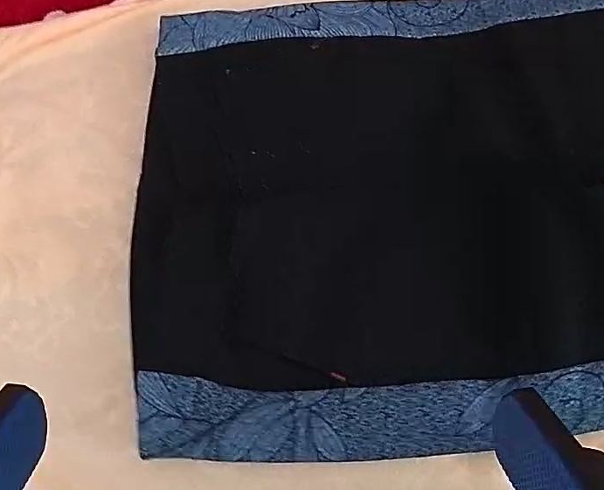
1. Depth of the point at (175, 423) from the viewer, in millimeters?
350
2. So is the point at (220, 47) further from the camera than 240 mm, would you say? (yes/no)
yes
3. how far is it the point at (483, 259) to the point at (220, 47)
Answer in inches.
11.3
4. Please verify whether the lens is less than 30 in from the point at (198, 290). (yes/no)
yes
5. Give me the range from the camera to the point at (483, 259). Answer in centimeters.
37.0
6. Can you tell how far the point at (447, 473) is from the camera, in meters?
0.342
